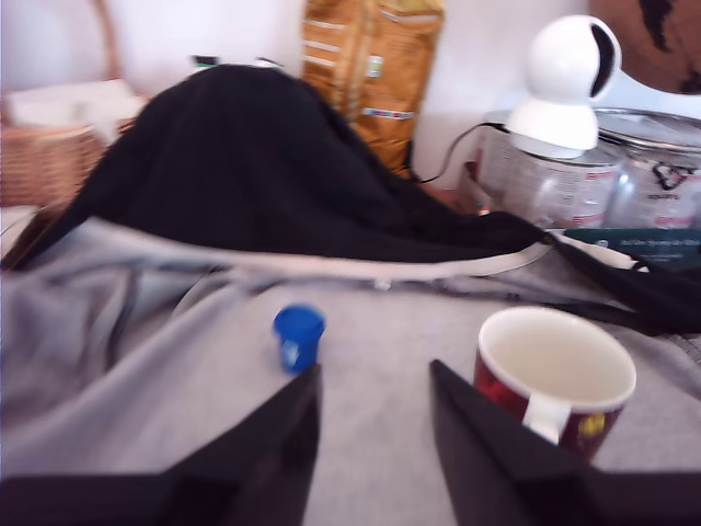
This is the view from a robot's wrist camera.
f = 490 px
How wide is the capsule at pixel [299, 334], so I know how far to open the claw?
1.2 in
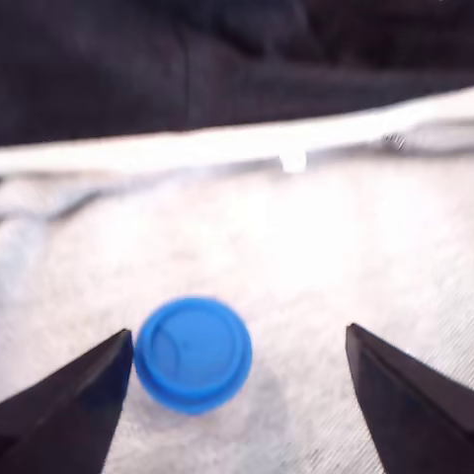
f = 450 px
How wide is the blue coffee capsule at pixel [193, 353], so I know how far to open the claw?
1.4 in
